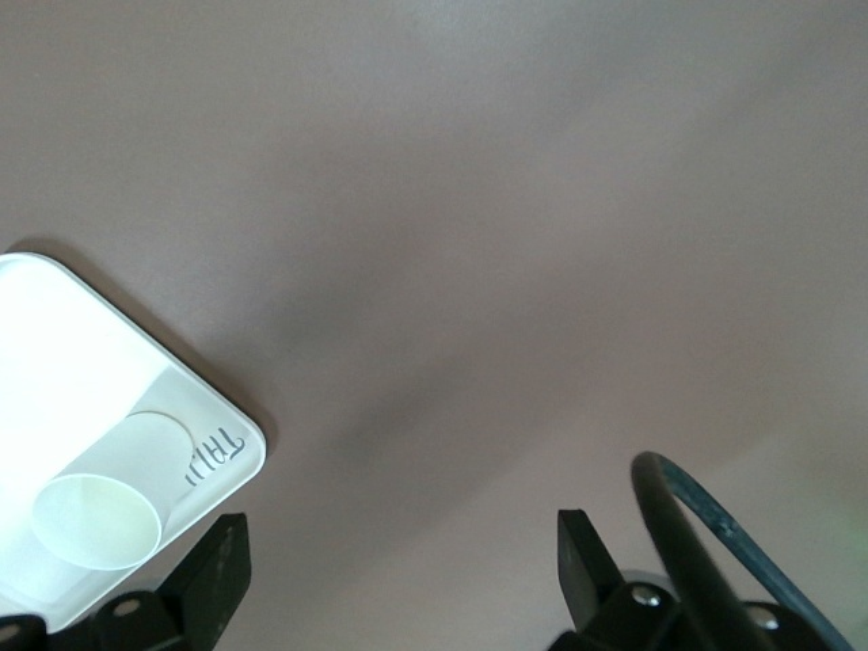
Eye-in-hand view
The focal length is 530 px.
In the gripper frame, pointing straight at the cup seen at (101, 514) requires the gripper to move down.
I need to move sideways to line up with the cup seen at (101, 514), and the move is 8.5 in to the left.
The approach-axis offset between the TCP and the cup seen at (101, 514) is 7.1 in.
